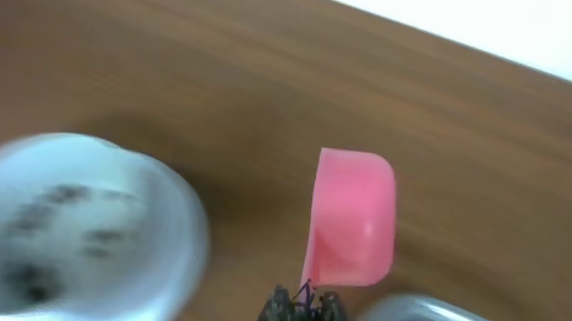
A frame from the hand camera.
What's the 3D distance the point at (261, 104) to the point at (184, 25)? approximately 15.3 centimeters
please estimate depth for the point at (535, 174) approximately 35.1 centimeters
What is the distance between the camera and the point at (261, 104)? approximately 40.5 centimeters
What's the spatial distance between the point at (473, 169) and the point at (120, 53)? approximately 38.7 centimeters
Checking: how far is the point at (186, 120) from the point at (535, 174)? approximately 33.5 centimeters
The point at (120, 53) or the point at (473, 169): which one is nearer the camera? the point at (473, 169)
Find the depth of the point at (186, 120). approximately 39.7 centimeters
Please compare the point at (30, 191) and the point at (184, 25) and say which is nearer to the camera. the point at (30, 191)
